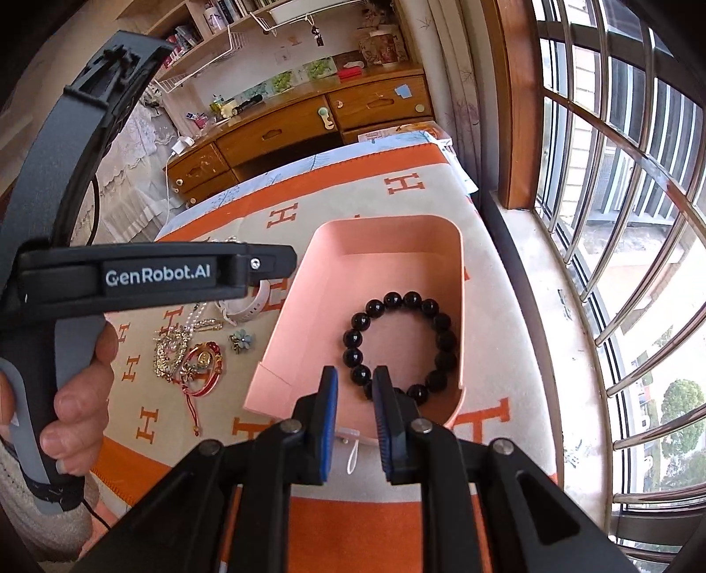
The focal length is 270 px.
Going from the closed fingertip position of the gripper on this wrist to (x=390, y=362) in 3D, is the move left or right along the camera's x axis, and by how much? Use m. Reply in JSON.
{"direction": "right", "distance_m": 0.025}

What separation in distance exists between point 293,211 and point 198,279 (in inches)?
12.28

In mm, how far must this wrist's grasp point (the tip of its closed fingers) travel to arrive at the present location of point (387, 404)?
41

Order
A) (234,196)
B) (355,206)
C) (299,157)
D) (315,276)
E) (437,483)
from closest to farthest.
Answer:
(437,483)
(315,276)
(355,206)
(234,196)
(299,157)

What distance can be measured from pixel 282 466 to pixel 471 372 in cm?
15.2

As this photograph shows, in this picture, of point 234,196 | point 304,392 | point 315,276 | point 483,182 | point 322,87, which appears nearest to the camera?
point 304,392

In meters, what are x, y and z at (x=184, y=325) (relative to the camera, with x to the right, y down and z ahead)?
(-0.220, 0.027, 0.299)

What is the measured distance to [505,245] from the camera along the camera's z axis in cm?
73.3

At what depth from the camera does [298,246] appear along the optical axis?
0.31 metres

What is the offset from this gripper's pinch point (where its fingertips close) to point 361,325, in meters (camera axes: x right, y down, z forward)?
(0.004, -0.019, 0.080)

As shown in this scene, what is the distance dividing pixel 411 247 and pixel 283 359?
14.9 cm

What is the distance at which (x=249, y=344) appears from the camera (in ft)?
0.81

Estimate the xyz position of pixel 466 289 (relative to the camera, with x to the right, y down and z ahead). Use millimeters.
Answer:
(93, -12, 212)

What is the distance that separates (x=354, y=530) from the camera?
13.3 centimetres

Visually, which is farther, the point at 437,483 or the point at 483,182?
the point at 483,182

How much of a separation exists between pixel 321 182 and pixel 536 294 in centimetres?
54.2

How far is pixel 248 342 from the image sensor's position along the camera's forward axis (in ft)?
0.81

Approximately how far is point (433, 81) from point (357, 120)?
0.30 metres

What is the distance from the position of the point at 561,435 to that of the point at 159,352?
0.70 m

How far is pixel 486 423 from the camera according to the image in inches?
5.92

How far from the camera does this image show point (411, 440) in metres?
0.07

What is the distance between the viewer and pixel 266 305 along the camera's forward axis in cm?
27.0

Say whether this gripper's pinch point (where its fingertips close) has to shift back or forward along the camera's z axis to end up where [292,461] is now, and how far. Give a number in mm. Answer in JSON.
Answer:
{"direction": "back", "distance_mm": 62}

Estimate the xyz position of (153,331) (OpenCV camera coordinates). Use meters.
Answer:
(-0.297, 0.041, 0.318)

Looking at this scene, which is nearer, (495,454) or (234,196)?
(495,454)

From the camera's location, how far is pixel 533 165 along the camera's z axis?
56.7cm

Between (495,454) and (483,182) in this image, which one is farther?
(483,182)
